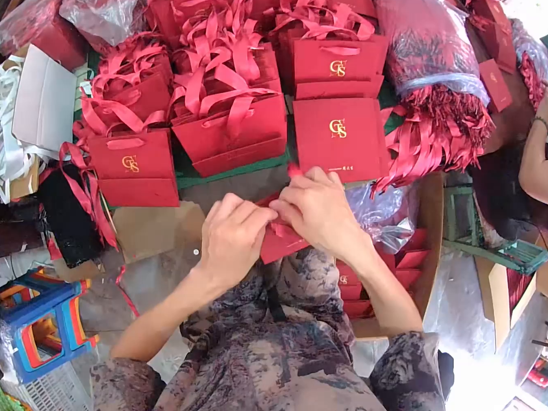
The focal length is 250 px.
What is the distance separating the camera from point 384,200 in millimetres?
705

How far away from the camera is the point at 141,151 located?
33.5 cm

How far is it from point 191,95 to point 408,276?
35.12 inches

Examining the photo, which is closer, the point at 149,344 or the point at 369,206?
the point at 149,344

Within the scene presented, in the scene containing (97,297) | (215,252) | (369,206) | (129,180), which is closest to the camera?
(215,252)

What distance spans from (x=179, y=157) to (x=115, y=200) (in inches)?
5.74

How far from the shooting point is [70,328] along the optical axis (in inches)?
25.72

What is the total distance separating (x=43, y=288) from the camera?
64.5 cm

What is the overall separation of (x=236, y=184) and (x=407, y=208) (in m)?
0.606

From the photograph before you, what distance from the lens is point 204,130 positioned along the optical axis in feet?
0.990

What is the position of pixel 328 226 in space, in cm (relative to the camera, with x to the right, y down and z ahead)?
(6.4, 2.4, 28.9)

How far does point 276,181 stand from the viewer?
44.7cm

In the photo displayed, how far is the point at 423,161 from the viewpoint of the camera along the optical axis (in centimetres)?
42.7

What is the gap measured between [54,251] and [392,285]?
63.4cm

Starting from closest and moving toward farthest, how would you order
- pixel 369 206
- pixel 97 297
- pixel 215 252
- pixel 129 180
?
pixel 215 252
pixel 129 180
pixel 369 206
pixel 97 297

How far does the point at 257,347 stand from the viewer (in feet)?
0.995

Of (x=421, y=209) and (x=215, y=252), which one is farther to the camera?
(x=421, y=209)

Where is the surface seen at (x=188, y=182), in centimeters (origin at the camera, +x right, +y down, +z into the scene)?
(-14.1, -4.0, 40.1)

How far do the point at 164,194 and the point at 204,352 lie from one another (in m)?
0.265

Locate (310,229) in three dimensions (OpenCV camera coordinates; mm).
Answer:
(44, 28, 298)

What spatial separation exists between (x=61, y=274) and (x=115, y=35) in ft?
1.651

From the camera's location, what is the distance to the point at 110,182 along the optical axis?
0.361m

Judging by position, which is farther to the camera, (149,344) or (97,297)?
(97,297)
